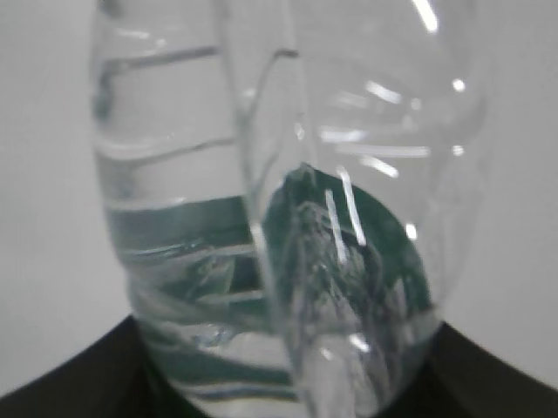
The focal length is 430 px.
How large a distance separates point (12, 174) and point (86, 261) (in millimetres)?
84

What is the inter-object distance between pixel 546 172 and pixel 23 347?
1.044 feet

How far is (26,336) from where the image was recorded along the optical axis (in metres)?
0.238

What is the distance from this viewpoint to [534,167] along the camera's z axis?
266 mm

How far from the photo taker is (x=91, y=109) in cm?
32.6

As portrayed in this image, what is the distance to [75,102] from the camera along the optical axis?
12.17 inches

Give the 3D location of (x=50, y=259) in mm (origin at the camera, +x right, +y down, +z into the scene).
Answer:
(-142, 41, 265)

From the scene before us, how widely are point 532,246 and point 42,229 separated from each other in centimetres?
29.7

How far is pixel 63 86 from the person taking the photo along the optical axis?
0.297m

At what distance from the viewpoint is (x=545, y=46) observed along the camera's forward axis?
0.264 meters

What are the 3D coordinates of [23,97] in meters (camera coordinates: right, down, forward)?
(-0.154, -0.057, 0.258)

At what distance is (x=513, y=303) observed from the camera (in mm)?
263

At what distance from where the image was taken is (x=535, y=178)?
0.871 feet

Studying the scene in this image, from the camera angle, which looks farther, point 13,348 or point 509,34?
point 509,34

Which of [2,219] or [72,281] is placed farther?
[72,281]

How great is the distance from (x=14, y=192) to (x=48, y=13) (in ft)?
0.426

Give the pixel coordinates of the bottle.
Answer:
(288, 219)
